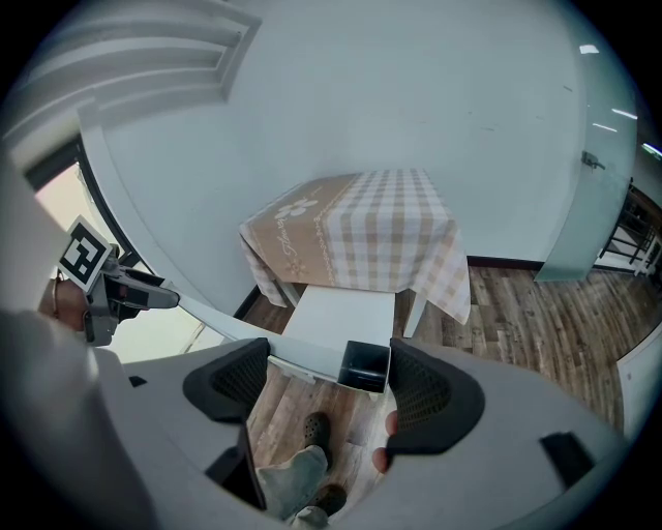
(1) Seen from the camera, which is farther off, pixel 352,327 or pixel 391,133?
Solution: pixel 391,133
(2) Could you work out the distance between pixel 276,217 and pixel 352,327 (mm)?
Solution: 486 mm
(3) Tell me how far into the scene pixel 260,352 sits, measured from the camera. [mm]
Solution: 77 mm
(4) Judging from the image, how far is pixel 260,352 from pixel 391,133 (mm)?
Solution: 1051 mm
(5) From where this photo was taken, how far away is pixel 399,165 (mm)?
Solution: 781 mm
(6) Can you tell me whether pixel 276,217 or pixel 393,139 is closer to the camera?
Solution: pixel 276,217
